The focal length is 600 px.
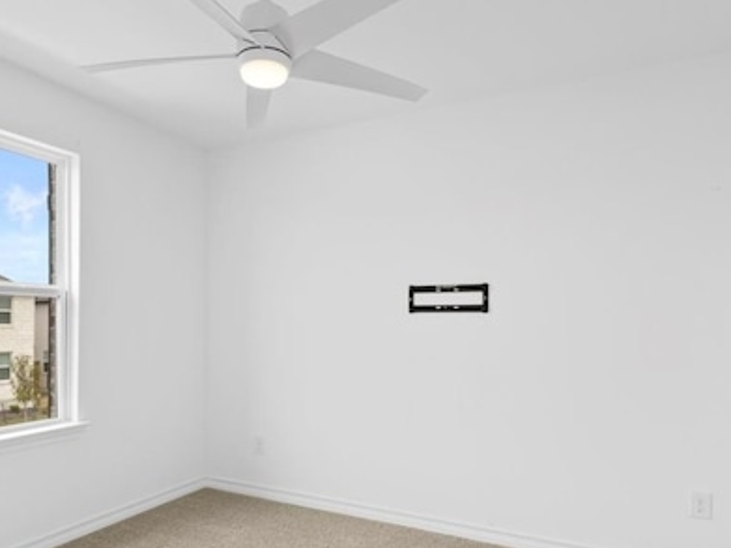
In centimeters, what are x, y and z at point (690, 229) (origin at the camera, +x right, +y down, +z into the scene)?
(149, -20, 304)

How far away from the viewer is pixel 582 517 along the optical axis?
10.3 feet

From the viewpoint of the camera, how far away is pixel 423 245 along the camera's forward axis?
11.9 feet

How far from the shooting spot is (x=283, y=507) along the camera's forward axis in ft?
12.3

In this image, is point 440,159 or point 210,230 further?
point 210,230

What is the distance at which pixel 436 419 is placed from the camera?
3.51 m

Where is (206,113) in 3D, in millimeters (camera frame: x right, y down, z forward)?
(-957, -958, 3567)

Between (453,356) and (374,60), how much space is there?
5.38 feet

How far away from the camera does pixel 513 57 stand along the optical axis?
301 centimetres

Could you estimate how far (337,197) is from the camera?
387 centimetres

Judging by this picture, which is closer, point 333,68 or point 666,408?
point 333,68

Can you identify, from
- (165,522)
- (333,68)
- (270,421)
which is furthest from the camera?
(270,421)

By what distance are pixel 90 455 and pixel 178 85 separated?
6.89ft

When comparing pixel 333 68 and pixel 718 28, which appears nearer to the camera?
pixel 333 68

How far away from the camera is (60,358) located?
3.16 metres

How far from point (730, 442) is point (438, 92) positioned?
2206 mm

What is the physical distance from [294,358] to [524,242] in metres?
1.60

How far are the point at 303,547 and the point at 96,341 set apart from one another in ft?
5.34

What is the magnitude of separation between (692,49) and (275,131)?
228cm

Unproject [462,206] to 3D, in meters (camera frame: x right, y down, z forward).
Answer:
(0.53, -0.37, 3.53)

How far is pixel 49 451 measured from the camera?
295 cm

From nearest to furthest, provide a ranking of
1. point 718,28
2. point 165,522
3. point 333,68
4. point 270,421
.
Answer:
1. point 333,68
2. point 718,28
3. point 165,522
4. point 270,421

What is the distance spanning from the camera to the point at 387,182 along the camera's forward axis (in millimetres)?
3733
